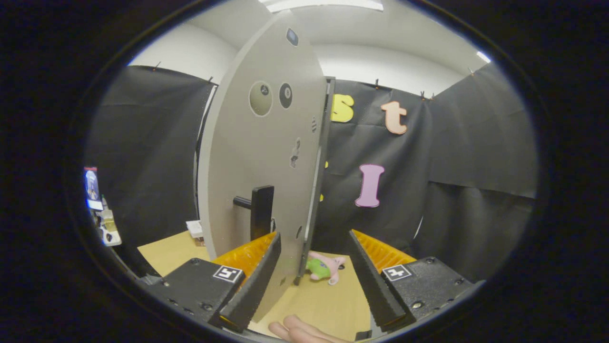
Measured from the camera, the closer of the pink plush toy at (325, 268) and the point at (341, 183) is the pink plush toy at (325, 268).
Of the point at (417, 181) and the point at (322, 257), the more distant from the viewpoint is the point at (417, 181).
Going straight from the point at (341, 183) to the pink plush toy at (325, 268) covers 598 millimeters.
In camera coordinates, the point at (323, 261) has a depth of 638 millimeters.
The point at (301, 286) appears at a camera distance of 534 millimeters.
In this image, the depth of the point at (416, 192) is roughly 878 millimeters.
